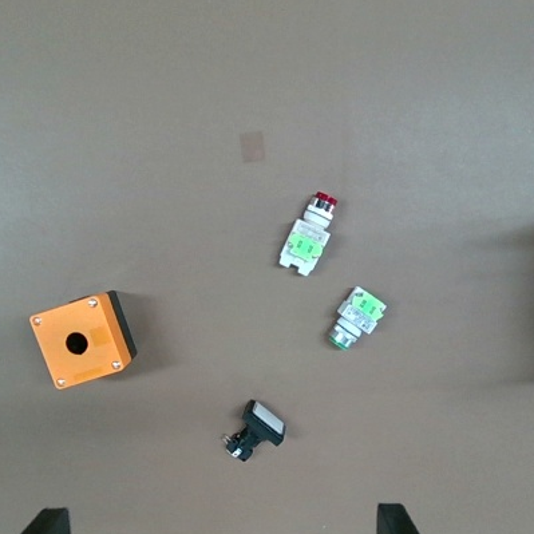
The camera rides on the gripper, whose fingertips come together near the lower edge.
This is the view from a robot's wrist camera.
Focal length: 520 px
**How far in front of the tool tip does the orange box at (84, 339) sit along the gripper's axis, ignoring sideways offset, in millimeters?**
352

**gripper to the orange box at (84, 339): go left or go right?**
left

